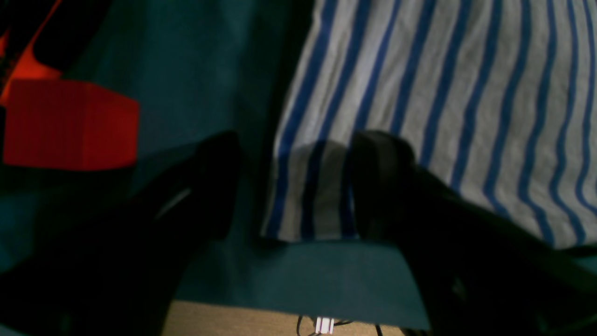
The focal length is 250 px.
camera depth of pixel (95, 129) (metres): 0.090
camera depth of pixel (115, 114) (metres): 0.100
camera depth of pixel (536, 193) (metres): 0.127
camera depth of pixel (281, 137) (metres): 0.109
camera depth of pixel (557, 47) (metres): 0.123
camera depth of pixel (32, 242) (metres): 0.113
